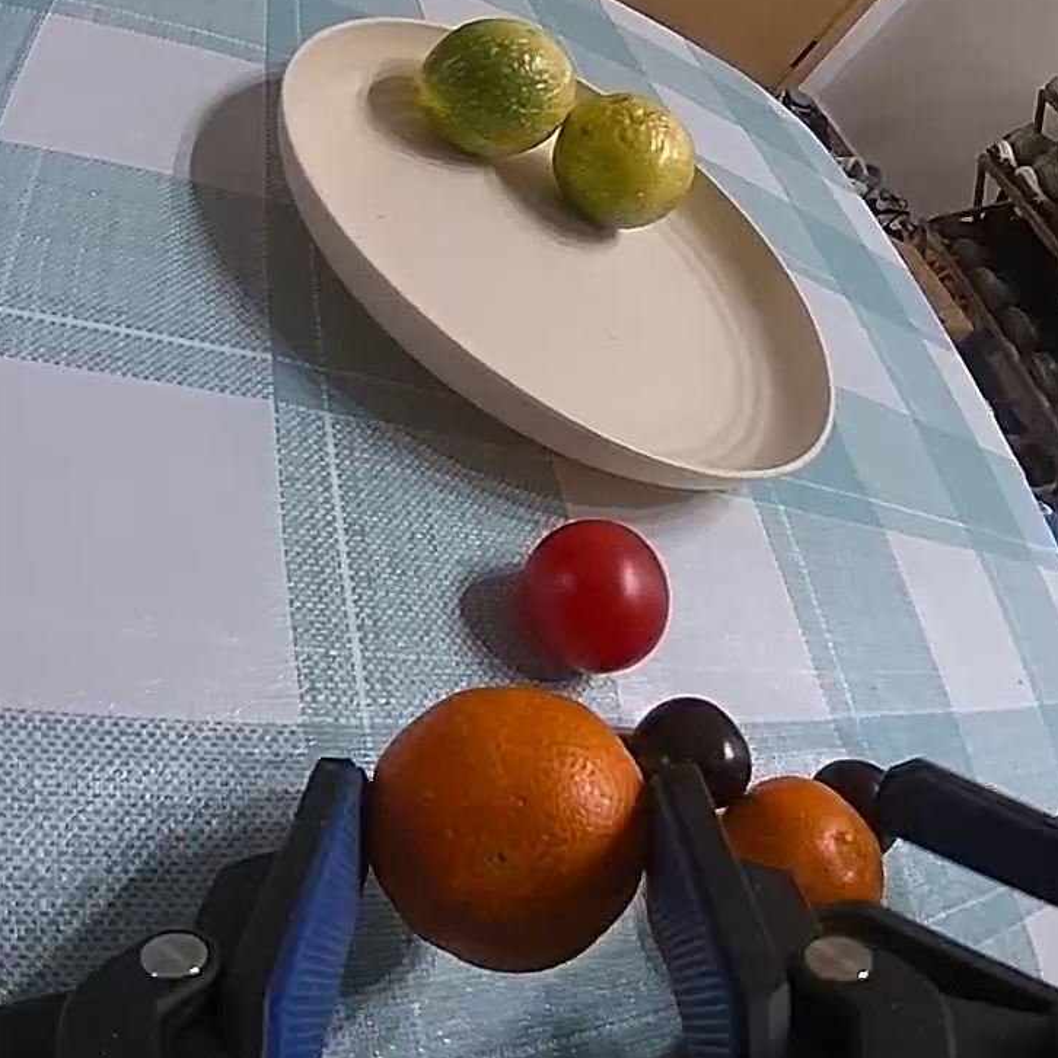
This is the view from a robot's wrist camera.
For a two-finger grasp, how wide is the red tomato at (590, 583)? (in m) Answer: 0.035 m
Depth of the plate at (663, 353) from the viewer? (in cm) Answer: 31.3 cm
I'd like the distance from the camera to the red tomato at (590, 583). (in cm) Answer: 20.1 cm
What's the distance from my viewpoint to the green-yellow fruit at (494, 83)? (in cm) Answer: 28.5 cm
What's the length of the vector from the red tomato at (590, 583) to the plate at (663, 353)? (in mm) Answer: 142 mm
